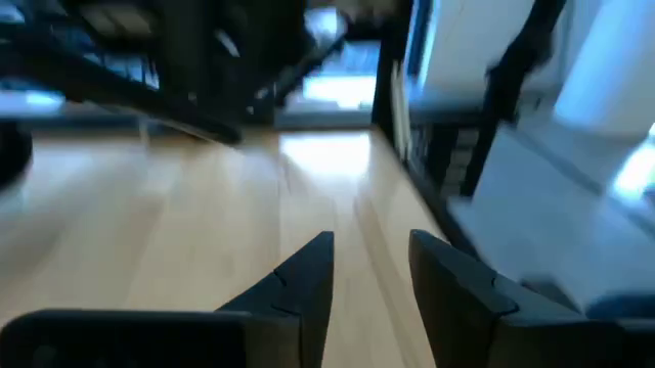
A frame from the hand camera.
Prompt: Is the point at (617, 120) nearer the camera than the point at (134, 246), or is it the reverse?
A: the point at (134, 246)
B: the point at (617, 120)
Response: A: the point at (134, 246)

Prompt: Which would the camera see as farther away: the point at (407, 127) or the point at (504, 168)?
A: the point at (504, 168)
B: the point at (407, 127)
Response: A: the point at (504, 168)

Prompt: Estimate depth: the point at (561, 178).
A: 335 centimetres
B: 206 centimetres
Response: B: 206 centimetres

